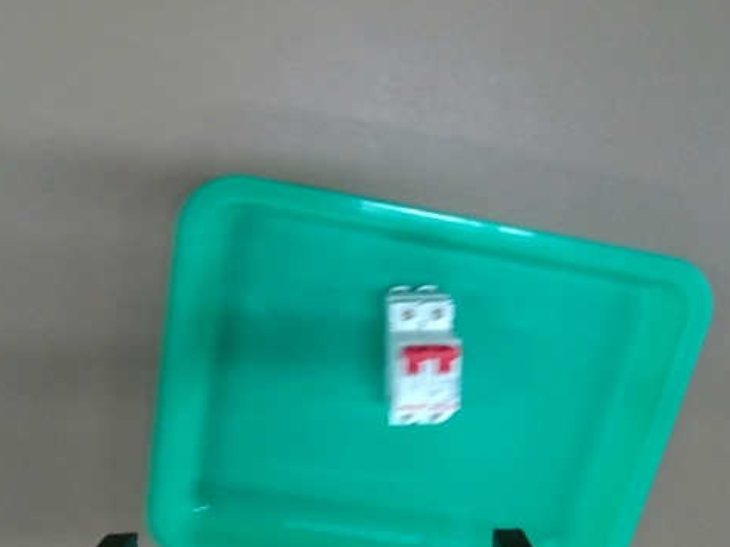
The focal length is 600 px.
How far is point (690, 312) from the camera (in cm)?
37.6
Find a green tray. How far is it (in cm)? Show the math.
Location: (284, 476)
Opposite edges: (161, 360), (666, 444)
Size in the image = sqrt((666 - 161)^2 + (444 - 360)^2) = 512 px
Physical size: about 33.8 cm
Distance from the camera = focal length * physical size / size in the image = 600 * 33.8 / 512 = 39.6 cm
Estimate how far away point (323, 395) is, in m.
0.408
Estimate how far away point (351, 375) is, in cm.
40.4
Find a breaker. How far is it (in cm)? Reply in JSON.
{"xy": [422, 343], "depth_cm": 33.0}
